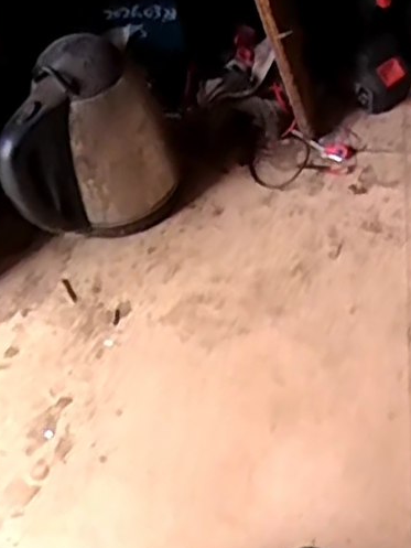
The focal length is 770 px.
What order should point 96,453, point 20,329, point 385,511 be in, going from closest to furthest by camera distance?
point 385,511 < point 96,453 < point 20,329

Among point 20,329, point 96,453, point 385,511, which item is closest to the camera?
point 385,511

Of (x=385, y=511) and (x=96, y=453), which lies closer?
(x=385, y=511)

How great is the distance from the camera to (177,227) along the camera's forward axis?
3.062 feet

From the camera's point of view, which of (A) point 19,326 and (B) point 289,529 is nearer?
(B) point 289,529

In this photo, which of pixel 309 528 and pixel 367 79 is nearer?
pixel 309 528

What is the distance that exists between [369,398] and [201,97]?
0.45m

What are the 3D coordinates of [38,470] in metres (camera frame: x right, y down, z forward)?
(-0.156, 0.183, 0.796)

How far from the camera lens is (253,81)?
0.96m

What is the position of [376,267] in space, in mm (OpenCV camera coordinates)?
(190, -7, 850)

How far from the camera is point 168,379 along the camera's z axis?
32.73 inches

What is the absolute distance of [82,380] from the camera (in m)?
0.84

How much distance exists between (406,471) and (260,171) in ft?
1.32

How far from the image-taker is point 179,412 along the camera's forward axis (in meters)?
0.81

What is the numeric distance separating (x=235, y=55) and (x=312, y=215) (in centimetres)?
24.7

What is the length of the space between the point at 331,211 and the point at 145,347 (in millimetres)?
268

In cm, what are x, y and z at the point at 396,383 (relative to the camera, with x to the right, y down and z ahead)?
(19.3, 10.9, 78.5)

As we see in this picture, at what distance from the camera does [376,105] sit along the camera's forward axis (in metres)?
0.96

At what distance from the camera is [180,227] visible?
0.93 m

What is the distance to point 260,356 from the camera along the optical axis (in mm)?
823

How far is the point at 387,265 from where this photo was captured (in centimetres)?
85.1

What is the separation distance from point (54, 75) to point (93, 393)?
0.32 m

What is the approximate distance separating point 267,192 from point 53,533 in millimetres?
430
